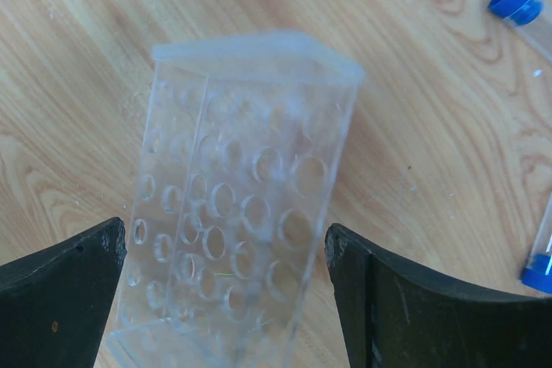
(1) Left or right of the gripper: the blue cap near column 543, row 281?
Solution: Should be right.
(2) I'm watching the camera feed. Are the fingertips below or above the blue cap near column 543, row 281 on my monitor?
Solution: In the photo, the fingertips are above the blue cap near column 543, row 281.
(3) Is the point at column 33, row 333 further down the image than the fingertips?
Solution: Yes.
